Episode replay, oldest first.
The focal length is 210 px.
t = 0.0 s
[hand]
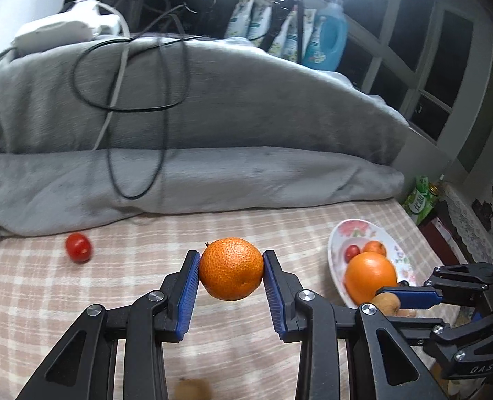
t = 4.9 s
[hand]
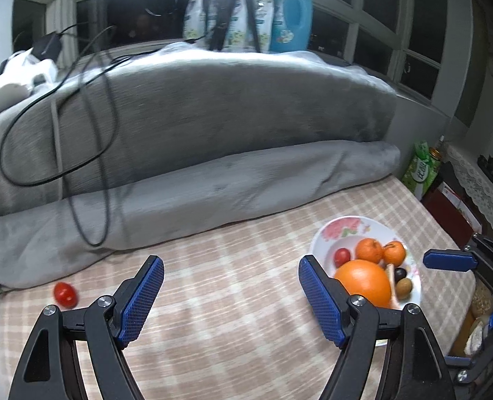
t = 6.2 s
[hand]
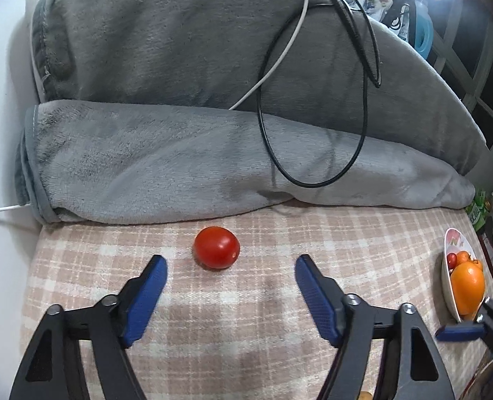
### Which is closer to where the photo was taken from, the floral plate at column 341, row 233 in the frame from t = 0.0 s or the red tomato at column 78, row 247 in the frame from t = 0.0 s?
The red tomato

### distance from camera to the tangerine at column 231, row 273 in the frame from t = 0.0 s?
9.9 centimetres

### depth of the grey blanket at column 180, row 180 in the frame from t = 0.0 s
22.8 centimetres

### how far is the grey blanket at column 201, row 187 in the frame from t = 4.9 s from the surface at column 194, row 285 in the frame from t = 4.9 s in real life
11.3 centimetres

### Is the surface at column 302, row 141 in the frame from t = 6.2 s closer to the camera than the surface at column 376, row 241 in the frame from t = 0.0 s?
Yes

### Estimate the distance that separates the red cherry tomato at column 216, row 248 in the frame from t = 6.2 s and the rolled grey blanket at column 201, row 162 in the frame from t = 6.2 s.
6.7 centimetres

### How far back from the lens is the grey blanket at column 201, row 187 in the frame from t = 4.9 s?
24.0 centimetres

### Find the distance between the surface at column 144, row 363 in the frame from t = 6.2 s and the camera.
9.5 centimetres

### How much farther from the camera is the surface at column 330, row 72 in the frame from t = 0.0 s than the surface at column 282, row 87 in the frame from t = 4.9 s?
9.6 centimetres

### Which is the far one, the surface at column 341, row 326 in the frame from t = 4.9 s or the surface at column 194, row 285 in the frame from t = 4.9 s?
The surface at column 194, row 285 in the frame from t = 4.9 s

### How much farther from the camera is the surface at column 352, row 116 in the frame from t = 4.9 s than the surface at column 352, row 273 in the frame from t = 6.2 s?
15.2 centimetres

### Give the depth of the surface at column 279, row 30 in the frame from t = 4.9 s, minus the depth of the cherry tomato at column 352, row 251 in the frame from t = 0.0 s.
21.8 centimetres

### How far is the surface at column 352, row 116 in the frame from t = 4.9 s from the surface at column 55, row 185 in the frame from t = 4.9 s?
46.7 centimetres

